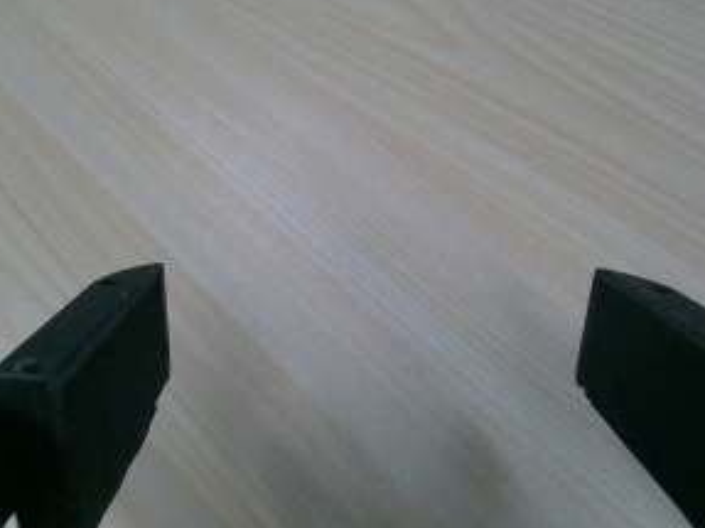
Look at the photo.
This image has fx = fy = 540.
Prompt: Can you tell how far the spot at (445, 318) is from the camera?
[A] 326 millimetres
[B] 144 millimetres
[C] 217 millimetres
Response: [B]

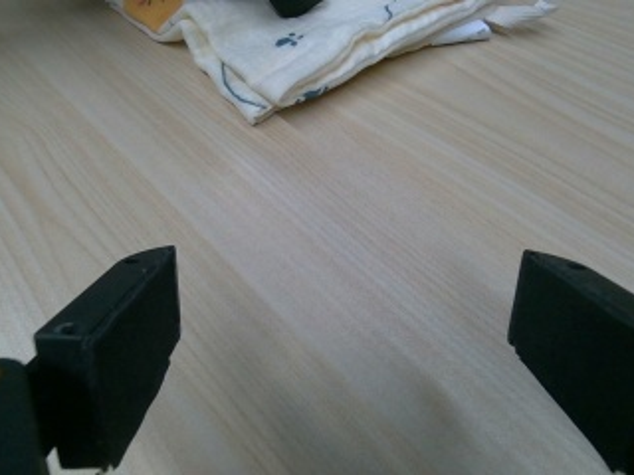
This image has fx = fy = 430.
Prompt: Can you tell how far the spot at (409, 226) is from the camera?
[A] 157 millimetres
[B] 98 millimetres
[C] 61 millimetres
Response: [A]

